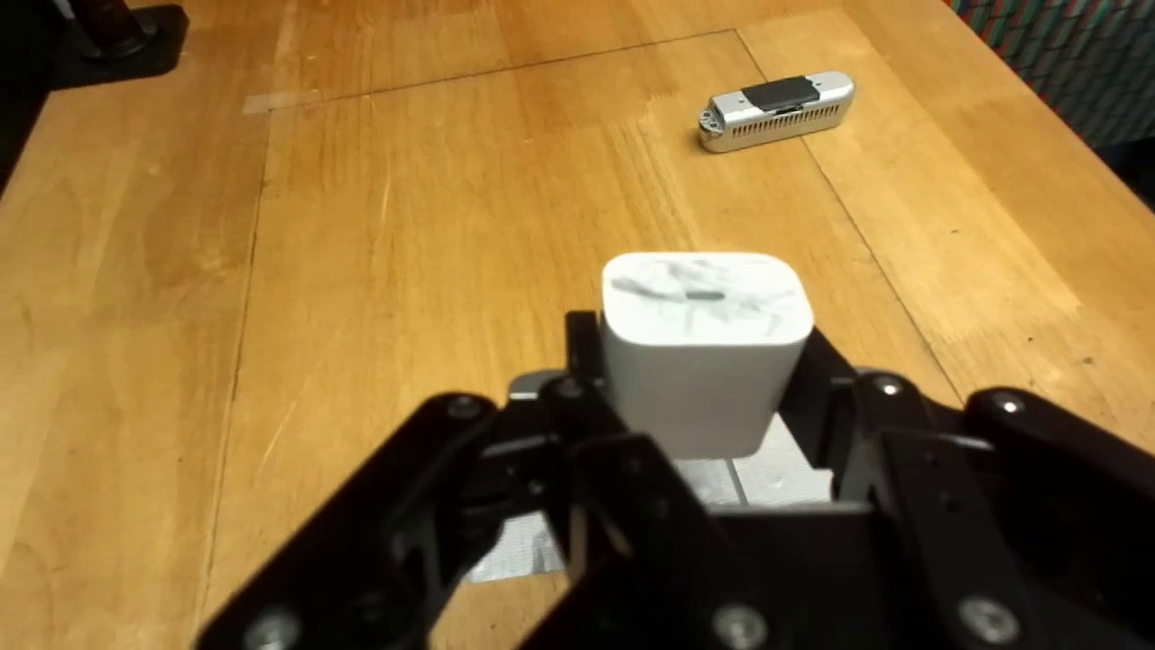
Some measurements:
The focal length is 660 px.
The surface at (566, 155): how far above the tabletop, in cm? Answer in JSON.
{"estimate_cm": 0.0}

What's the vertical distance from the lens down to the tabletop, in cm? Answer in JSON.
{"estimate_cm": 25.1}

